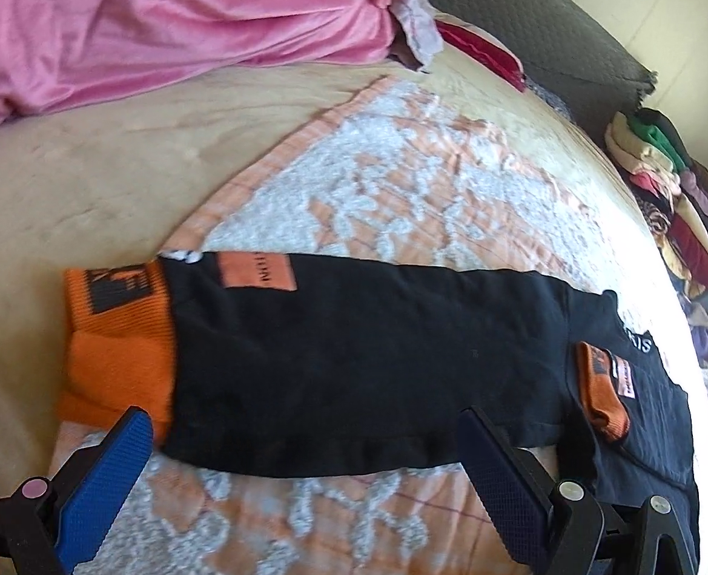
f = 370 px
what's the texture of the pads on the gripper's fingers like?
finely ridged or grid-like
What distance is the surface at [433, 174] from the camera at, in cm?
approximately 37.7 cm
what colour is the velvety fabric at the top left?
it's pink.
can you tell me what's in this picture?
a robot gripper is over a dark garment with orange cuffs, lying on a bed with a patterned cloth, with a pile of folded clothes off to the right.
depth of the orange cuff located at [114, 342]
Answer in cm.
approximately 12.8 cm
